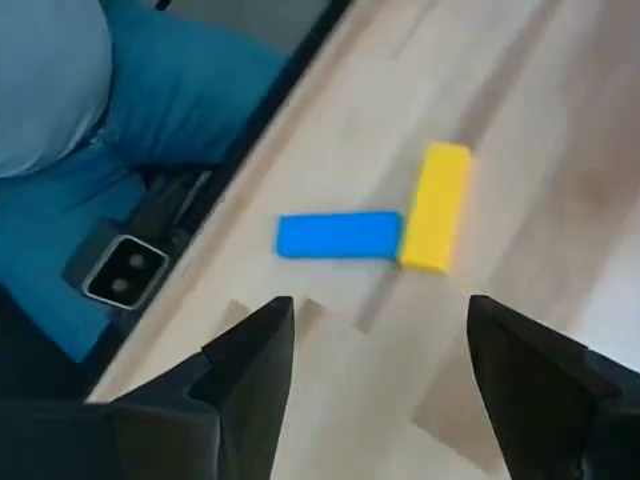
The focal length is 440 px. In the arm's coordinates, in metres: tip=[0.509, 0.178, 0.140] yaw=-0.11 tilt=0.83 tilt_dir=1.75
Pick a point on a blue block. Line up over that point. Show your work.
Blue block: pixel (339, 236)
Where the gripper would land: (433, 380)
Offset right in the image ~ -0.046 m
Offset up in the image ~ 0.080 m
Image right, in the arm's axes = (cos(yaw), sin(yaw)) = (cos(-0.11), sin(-0.11)) = (0.994, -0.110)
Image up, in the arm's axes = (-sin(yaw), cos(yaw)) = (0.110, 0.994)
Move = offset right * image right + offset up * image up = -0.046 * (0.994, -0.110) + 0.080 * (0.110, 0.994) = (-0.037, 0.085) m
New position = tip + move = (0.509, 0.178) + (-0.037, 0.085) = (0.472, 0.263) m
Distance to move = sqrt((-0.037)**2 + 0.085**2) = 0.093 m
Lined up before moving (within 0.02 m)? 0.093 >= 0.02, so no
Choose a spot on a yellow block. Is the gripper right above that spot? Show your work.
Yellow block: pixel (438, 206)
Where the gripper would land: (433, 380)
Offset right in the image ~ 0.012 m
Offset up in the image ~ 0.091 m
Image right, in the arm's axes = (cos(yaw), sin(yaw)) = (cos(-0.11), sin(-0.11)) = (0.994, -0.110)
Image up, in the arm's axes = (-sin(yaw), cos(yaw)) = (0.110, 0.994)
Move = offset right * image right + offset up * image up = 0.012 * (0.994, -0.110) + 0.091 * (0.110, 0.994) = (0.022, 0.089) m
New position = tip + move = (0.509, 0.178) + (0.022, 0.089) = (0.531, 0.267) m
Distance to move = sqrt(0.022**2 + 0.089**2) = 0.092 m
Lined up (within 0.02 m)? 0.092 >= 0.02, so no
